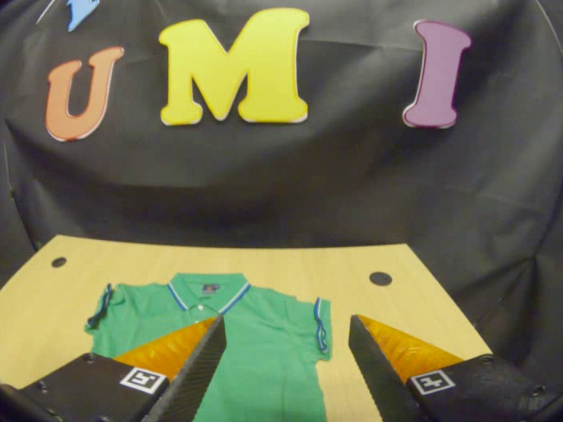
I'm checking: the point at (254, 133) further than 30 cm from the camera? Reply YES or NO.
YES

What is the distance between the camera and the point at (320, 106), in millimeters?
489 mm

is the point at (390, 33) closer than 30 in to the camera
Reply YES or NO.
YES

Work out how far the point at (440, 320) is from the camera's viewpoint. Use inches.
15.2 in

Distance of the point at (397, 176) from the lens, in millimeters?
567 mm

